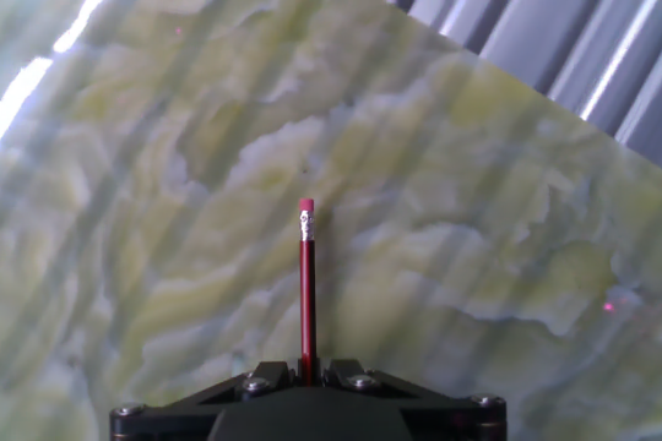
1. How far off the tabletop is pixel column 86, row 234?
0.000 meters
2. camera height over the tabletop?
0.269 meters
